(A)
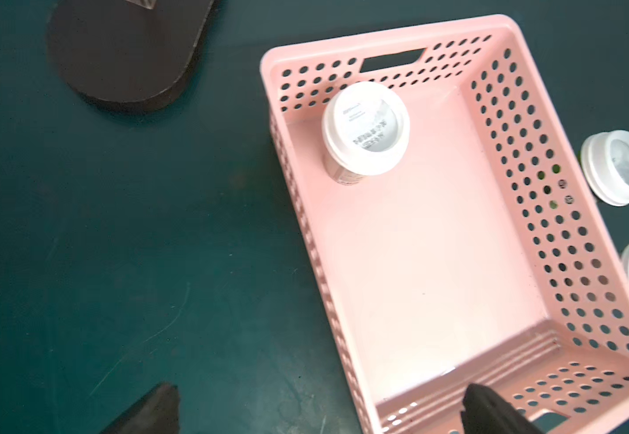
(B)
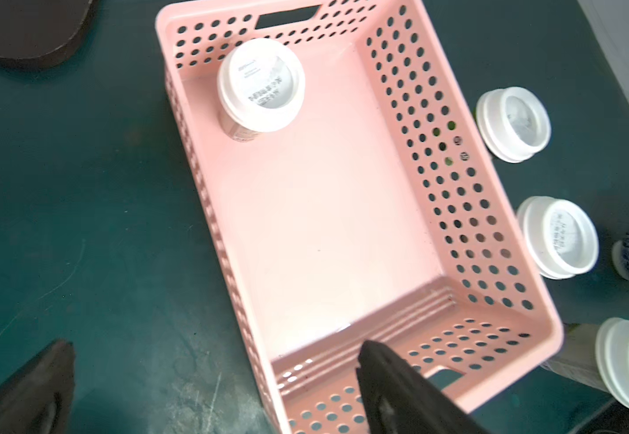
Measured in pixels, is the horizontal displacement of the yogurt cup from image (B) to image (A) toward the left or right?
right
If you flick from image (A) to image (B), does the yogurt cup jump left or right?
left
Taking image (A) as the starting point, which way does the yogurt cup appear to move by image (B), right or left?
left
